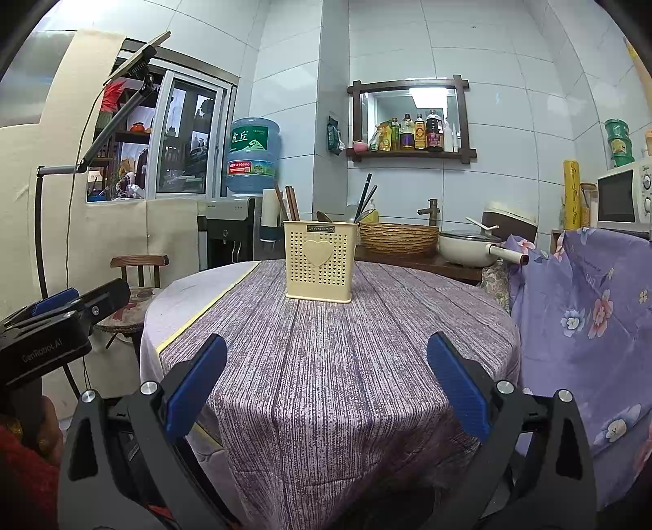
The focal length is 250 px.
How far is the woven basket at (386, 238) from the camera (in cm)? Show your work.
Real span ≈ 12.2 cm
Opposite edges: (398, 253), (399, 224)
Apparent span = √((399 − 398)² + (253 − 224)²) = 29 px
Depth = focal length × real span / apparent span = 250 × 12.2 / 29 = 105.2 cm
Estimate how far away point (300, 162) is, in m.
1.208
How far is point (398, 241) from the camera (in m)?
1.019
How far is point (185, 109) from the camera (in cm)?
100.6
